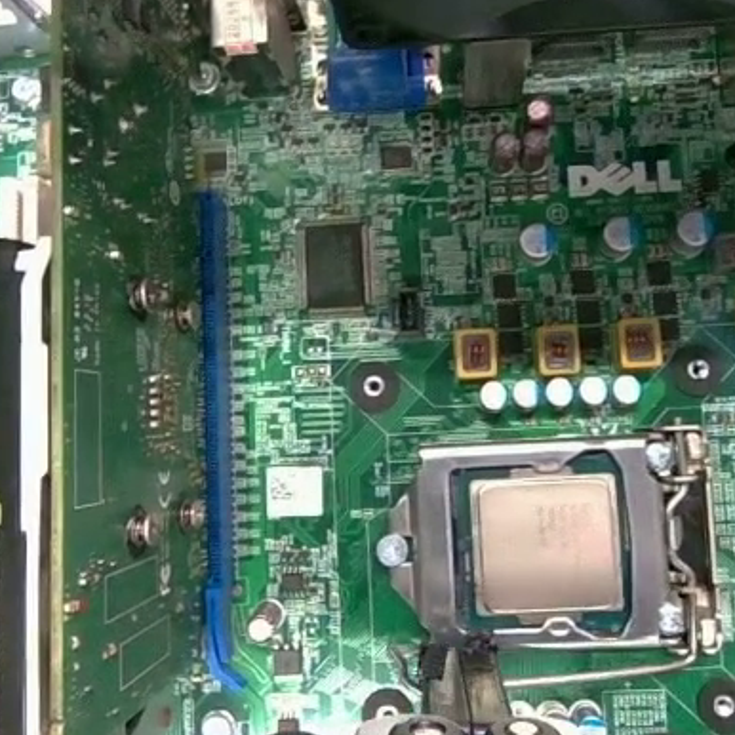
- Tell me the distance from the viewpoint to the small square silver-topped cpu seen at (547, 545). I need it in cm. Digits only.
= 16.7
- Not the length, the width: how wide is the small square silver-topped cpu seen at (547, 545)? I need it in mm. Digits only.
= 32
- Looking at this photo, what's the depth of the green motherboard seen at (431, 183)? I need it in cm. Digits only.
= 18.2
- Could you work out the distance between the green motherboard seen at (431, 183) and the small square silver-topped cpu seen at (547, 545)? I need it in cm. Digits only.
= 8.9
